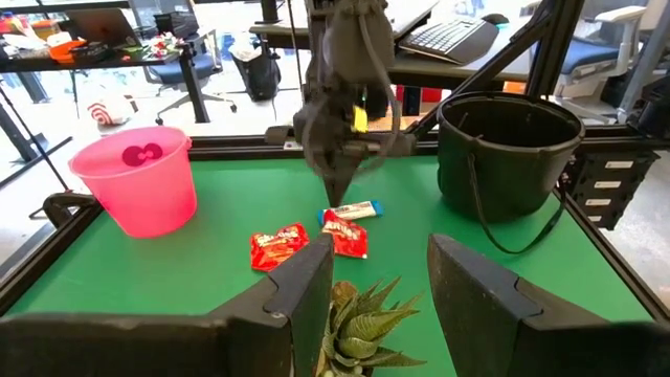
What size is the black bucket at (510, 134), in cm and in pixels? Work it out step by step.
True size ≈ 16.7 cm
Edges: (437, 119), (553, 187)
Apparent size = √((553 - 437)² + (187 - 119)²) = 134 px
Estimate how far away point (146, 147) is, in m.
0.53
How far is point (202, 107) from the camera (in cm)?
224.2
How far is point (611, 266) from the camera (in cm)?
40.4
